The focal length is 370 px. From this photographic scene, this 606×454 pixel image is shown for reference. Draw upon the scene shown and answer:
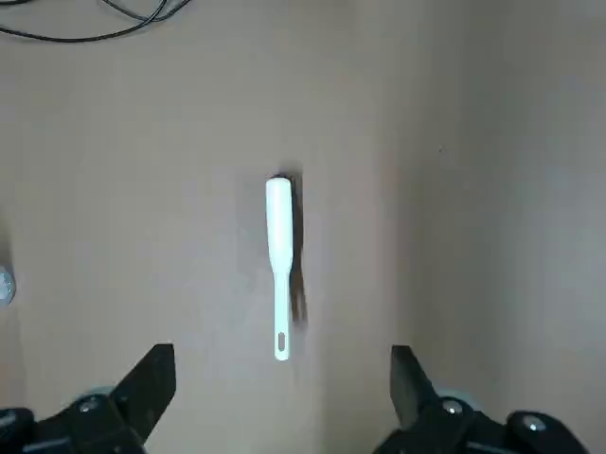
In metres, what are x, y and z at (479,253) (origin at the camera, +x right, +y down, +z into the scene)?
(0.287, 0.036, 0.599)

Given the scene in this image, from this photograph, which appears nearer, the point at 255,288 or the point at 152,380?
the point at 152,380

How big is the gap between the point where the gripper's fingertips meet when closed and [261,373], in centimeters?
53.2

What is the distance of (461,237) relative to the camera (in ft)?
1.97

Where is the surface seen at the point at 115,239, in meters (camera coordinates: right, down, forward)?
(-0.330, 0.013, 0.639)

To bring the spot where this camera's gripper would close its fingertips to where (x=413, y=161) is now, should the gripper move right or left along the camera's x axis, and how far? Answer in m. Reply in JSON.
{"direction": "right", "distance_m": 0.183}

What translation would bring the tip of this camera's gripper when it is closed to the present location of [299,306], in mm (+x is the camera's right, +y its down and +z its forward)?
(0, 77, 472)

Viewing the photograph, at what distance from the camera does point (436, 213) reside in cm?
59.8

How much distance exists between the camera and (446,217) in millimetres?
597

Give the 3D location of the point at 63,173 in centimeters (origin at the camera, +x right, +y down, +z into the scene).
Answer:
(-41.8, -10.2, 63.2)

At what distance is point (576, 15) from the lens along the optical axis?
0.56 metres

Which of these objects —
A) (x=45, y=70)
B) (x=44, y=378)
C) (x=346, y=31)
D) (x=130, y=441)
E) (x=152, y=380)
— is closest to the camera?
(x=130, y=441)

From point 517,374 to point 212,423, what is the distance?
539mm

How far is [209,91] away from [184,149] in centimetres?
10.5

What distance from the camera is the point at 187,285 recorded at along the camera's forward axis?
0.64 meters

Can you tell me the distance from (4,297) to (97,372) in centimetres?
20.8

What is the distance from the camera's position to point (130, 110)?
0.61 m

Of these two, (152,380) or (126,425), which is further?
(152,380)

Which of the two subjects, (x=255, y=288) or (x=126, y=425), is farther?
(x=255, y=288)

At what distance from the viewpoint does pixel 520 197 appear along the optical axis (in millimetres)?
586

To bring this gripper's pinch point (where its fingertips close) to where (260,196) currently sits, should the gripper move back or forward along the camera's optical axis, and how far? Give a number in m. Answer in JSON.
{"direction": "forward", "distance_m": 0.458}

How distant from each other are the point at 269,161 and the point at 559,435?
56.0 cm

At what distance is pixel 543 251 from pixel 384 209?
0.27 m

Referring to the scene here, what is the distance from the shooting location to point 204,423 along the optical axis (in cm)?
66.3

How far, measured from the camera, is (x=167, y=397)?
0.433 feet

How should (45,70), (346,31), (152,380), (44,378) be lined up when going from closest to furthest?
1. (152,380)
2. (346,31)
3. (45,70)
4. (44,378)

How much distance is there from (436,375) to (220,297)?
394 millimetres
